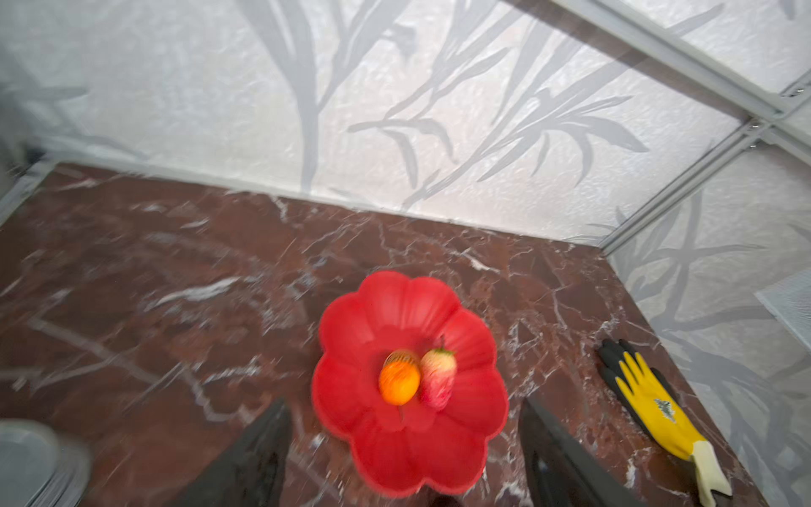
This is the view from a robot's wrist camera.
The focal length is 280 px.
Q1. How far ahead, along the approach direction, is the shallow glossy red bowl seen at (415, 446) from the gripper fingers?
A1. 0.142 m.

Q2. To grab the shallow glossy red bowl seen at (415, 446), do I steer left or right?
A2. Right.

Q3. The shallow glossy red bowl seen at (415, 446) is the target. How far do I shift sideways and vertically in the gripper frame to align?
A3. 0.016 m to the right, 0.252 m down.

